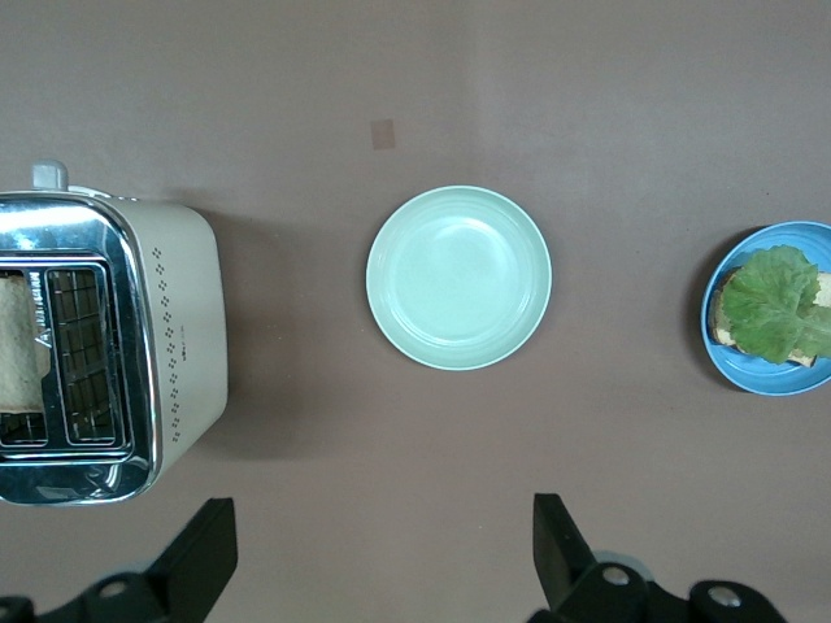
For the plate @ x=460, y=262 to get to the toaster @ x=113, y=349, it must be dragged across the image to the left.
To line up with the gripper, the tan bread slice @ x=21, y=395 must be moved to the right in this image.
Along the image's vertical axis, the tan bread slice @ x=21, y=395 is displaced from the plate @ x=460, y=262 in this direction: down.
